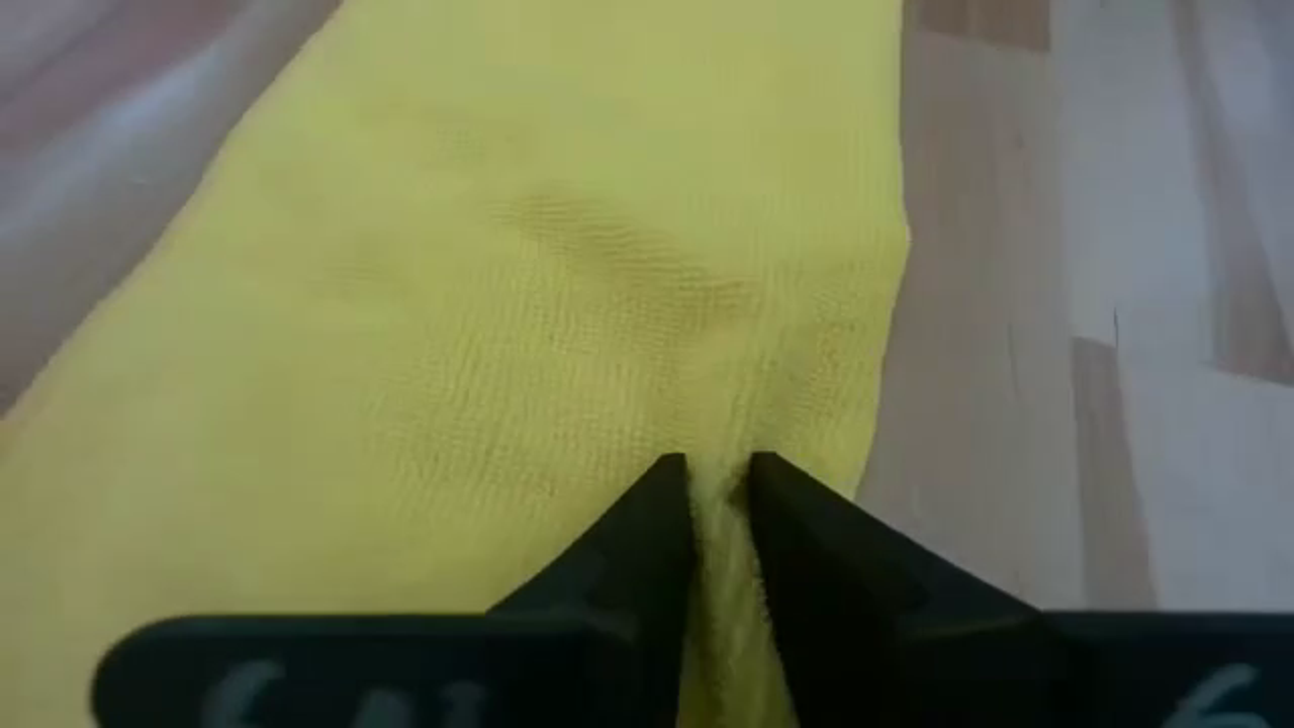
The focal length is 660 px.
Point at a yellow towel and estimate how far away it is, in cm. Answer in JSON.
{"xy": [522, 265], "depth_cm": 12.2}
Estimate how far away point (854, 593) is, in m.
0.064
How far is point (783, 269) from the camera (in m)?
0.118
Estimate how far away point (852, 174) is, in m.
0.129
